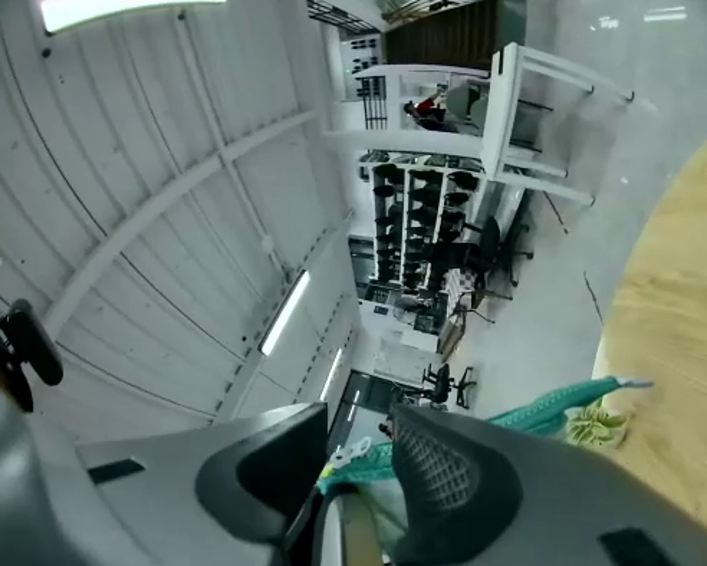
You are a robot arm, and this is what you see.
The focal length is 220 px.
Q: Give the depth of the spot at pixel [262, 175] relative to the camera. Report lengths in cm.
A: 217.2 cm
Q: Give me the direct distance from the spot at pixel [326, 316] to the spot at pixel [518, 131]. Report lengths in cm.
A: 432.9 cm
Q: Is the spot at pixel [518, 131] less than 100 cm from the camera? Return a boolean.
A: false
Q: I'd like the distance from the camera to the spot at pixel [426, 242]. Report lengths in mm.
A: 2828 mm
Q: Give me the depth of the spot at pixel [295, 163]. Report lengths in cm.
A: 265.0 cm
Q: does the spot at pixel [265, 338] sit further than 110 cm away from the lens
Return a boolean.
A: true
